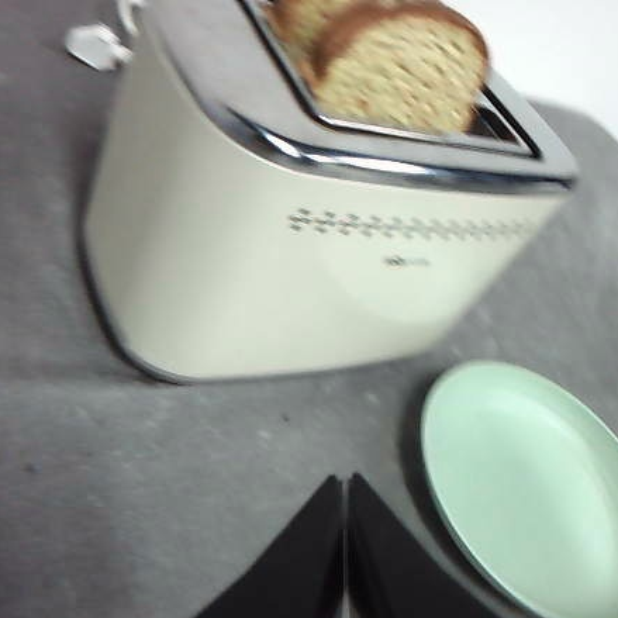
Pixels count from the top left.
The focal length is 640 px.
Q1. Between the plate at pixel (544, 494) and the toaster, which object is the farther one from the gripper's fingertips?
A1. the plate

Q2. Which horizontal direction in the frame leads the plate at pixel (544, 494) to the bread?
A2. left

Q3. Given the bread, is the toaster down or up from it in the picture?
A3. down

